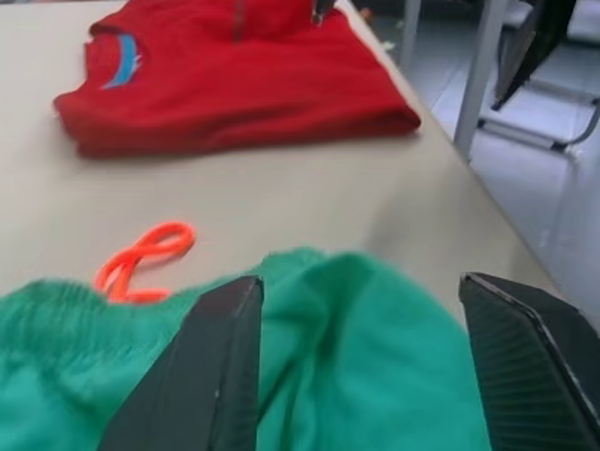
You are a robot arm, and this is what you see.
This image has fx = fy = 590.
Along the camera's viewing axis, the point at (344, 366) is 21 cm out.
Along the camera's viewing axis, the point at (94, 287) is 26 cm out.
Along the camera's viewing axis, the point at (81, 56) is 51 cm out.
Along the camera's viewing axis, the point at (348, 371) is 21 cm out.
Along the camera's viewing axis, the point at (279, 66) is 43 cm out.
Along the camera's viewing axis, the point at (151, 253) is 28 cm out.
